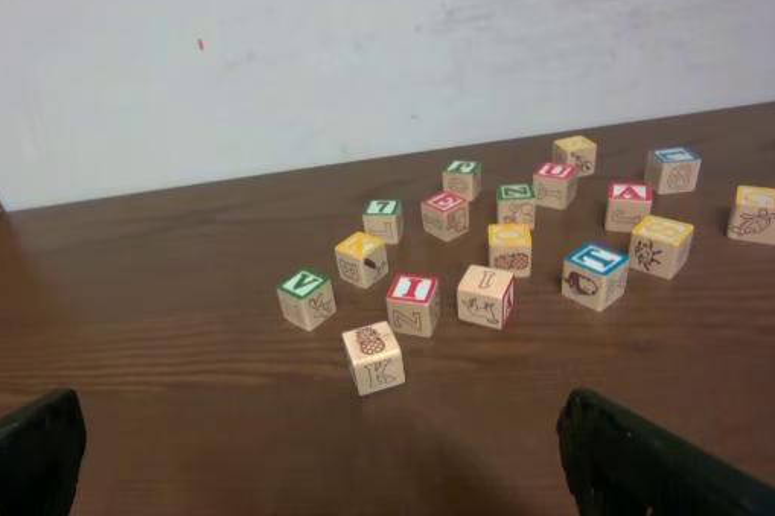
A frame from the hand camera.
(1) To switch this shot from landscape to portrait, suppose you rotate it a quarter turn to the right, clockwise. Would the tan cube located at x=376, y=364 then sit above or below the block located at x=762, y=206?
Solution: Above
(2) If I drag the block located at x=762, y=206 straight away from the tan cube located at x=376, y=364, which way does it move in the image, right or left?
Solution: Right
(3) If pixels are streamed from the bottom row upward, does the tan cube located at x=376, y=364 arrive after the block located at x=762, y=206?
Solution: No
